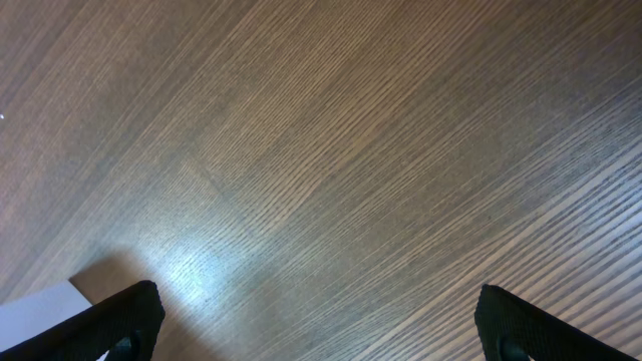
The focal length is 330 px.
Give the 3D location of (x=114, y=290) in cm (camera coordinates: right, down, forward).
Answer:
(-19.8, 10.8, 31.4)

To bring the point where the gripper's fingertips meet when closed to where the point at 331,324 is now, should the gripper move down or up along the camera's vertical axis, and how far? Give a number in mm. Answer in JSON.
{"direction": "down", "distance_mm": 83}

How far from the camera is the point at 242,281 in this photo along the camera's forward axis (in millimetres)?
280

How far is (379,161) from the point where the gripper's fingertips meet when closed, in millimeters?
162

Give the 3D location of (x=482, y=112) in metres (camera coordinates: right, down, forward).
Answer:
(0.113, -0.046, 0.223)

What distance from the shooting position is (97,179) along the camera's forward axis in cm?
30.7

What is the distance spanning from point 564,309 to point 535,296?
0.020 metres

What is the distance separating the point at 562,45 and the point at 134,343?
0.273 meters

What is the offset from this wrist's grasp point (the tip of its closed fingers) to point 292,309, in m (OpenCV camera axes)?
(-0.021, 0.074, 0.176)

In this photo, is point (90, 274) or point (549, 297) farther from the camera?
point (90, 274)

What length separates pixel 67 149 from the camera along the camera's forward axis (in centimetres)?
31.2

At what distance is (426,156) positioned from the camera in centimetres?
23.5

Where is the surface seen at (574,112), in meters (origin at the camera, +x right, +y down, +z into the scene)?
(0.167, -0.043, 0.210)

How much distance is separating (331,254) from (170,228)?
5.86 inches

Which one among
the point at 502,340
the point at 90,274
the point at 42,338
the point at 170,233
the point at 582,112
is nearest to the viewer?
the point at 42,338

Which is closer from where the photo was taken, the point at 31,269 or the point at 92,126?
the point at 92,126

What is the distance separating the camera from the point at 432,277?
9.50 inches

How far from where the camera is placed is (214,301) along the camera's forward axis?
28.8cm

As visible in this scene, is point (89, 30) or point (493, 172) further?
point (89, 30)

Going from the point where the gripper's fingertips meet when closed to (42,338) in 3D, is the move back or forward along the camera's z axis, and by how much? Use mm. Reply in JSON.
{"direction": "back", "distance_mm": 34}

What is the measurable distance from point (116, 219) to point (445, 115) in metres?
0.302

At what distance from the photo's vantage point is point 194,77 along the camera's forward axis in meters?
0.273

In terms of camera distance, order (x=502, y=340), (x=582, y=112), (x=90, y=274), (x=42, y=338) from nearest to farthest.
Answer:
(x=42, y=338) → (x=502, y=340) → (x=582, y=112) → (x=90, y=274)

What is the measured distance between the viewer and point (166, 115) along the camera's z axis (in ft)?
0.928

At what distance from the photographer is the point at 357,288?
0.256 m

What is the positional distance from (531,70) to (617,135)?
6.7 cm

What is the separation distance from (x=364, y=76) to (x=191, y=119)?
0.150 m
